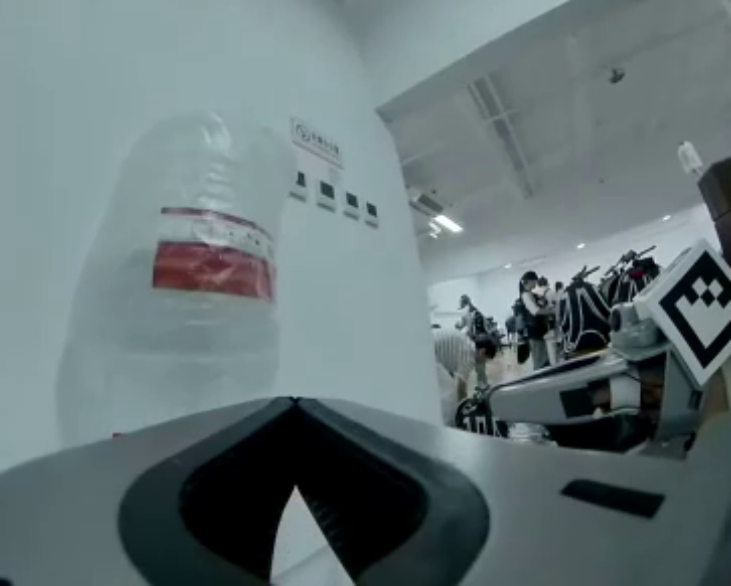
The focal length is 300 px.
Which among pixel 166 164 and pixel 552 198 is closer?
pixel 166 164

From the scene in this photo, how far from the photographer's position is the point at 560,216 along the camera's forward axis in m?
5.361

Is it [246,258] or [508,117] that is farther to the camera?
[508,117]

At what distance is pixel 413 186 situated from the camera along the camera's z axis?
184.24 inches

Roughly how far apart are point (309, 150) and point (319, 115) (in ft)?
0.718

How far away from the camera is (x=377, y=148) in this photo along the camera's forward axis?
1.389 meters

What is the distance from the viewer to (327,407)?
104mm

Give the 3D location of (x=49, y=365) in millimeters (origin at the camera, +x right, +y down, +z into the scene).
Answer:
(-457, 130, 304)

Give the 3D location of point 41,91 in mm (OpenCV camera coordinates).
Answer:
(-577, -355, 277)

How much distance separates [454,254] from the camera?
21.619 feet

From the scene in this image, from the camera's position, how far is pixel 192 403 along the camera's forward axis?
0.285 metres

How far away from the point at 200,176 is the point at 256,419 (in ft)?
1.114

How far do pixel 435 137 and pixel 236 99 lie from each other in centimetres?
344.0

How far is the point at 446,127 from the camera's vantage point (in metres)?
3.391

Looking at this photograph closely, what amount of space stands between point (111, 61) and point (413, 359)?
4.492 feet

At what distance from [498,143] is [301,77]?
3.773 m

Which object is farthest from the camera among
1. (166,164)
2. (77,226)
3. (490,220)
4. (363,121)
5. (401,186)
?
(490,220)

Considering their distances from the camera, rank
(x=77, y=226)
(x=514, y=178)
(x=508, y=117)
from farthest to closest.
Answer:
(x=514, y=178) → (x=508, y=117) → (x=77, y=226)

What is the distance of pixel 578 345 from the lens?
5.884 feet

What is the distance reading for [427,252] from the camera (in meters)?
6.806

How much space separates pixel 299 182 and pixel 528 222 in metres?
6.005

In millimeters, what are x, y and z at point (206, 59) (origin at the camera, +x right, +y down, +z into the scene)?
(-425, -655, 617)

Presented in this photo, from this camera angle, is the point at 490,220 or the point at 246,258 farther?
the point at 490,220
